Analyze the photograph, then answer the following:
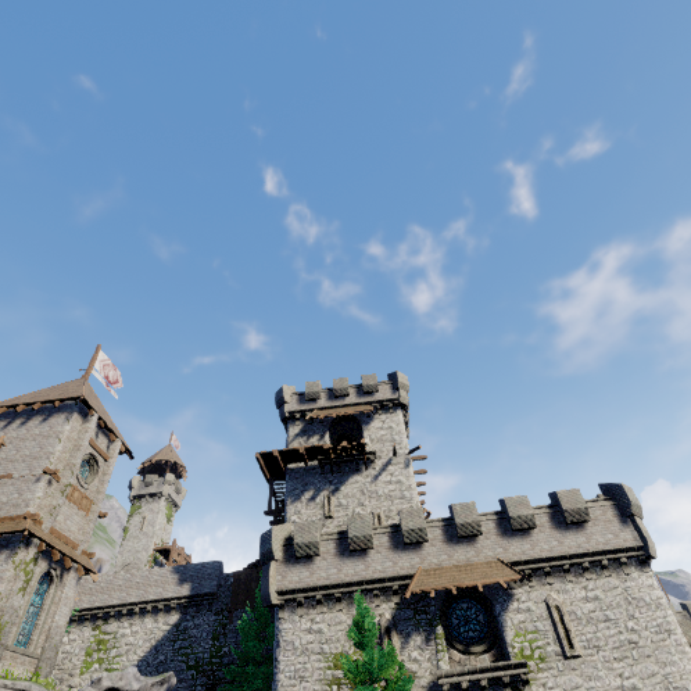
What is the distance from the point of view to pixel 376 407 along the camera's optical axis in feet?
120

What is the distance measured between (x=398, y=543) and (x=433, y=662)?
5.70 metres

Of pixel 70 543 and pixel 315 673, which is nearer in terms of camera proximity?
pixel 315 673

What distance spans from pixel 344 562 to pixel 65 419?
66.4 feet

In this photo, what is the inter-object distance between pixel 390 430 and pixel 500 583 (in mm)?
16154

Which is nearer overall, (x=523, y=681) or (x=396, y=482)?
(x=523, y=681)

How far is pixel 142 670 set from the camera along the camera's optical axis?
32.5m

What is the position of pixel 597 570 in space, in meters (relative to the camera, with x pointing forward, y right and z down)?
(22.07, 13.20, 11.96)

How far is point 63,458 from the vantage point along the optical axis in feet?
91.8

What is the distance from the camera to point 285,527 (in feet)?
83.2

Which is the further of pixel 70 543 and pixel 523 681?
pixel 70 543

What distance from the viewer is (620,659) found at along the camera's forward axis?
1929 cm

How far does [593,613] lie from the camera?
68.0 feet

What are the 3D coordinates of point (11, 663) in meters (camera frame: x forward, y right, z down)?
(21.66, -16.44, 15.92)

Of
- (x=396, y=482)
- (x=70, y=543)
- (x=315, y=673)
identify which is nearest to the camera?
(x=315, y=673)

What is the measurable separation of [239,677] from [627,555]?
77.8 feet

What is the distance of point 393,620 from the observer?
2148cm

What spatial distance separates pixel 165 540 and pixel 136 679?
157ft

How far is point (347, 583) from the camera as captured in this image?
22705mm

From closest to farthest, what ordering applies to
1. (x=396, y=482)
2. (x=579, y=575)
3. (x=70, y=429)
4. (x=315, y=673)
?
(x=315, y=673) → (x=579, y=575) → (x=70, y=429) → (x=396, y=482)

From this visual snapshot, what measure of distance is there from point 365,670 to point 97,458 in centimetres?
2336

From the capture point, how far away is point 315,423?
123 feet

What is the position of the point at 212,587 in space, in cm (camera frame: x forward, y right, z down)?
(3573, -1080, 2018)
